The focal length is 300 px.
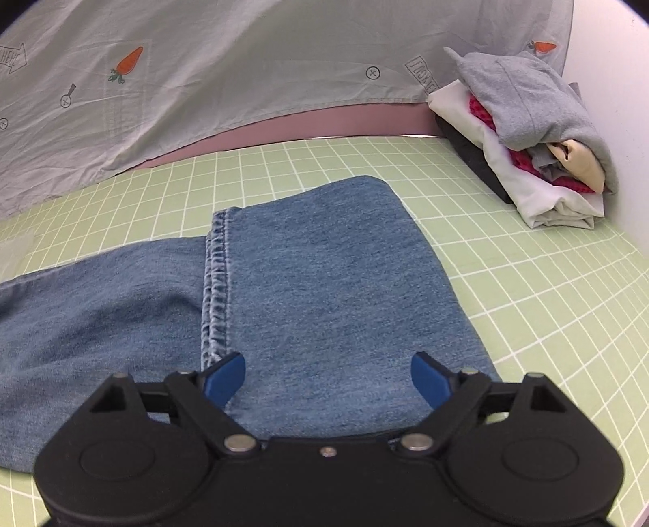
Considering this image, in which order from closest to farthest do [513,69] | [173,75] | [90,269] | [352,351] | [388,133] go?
1. [352,351]
2. [90,269]
3. [513,69]
4. [173,75]
5. [388,133]

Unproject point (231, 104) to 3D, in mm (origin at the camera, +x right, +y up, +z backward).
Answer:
(-170, 298, -427)

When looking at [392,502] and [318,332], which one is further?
[318,332]

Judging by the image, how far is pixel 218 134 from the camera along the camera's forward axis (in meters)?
0.445

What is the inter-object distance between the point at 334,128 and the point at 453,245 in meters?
0.332

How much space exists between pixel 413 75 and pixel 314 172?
0.314m

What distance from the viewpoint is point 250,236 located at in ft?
0.864

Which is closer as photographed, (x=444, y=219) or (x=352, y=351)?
(x=352, y=351)

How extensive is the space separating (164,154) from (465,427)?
0.546 metres

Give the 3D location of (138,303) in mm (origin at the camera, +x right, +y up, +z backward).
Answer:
(-155, -18, -206)

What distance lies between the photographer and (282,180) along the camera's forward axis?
386mm

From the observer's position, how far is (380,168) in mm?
423

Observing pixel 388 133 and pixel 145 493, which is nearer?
pixel 145 493

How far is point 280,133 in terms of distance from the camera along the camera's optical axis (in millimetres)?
478

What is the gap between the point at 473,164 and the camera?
0.446m

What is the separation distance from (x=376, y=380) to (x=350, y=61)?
20.48 inches

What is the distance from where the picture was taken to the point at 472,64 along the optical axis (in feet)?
1.107

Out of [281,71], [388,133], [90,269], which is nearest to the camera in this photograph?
[90,269]

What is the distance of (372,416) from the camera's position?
167 mm

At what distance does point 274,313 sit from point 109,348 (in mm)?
141

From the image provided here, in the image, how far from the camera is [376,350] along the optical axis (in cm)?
19.9

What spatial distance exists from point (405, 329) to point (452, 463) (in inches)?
6.22

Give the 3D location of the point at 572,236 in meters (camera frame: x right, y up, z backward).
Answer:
(0.366, 0.069, -0.350)
